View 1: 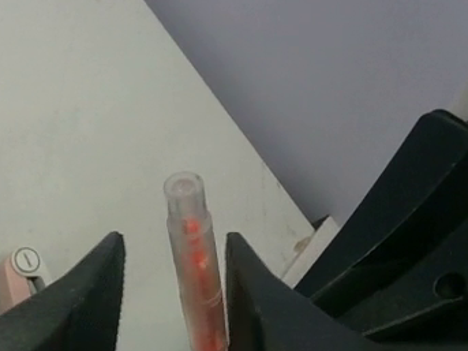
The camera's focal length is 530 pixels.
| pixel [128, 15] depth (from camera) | 0.718 metres. |
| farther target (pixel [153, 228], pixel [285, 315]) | Pixel [153, 228]. |
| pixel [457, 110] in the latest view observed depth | 0.204 metres. |
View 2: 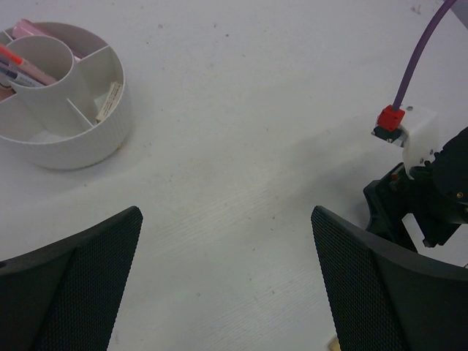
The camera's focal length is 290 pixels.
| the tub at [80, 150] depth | 0.296 metres. |
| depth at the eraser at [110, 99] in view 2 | 0.327 metres. |
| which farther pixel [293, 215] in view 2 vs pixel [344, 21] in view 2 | Pixel [344, 21] in view 2. |
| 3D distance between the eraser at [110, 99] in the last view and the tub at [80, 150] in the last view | 0.071 metres. |
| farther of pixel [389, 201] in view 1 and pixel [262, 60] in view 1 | Pixel [262, 60] in view 1. |
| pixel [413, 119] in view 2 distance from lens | 0.290 metres. |
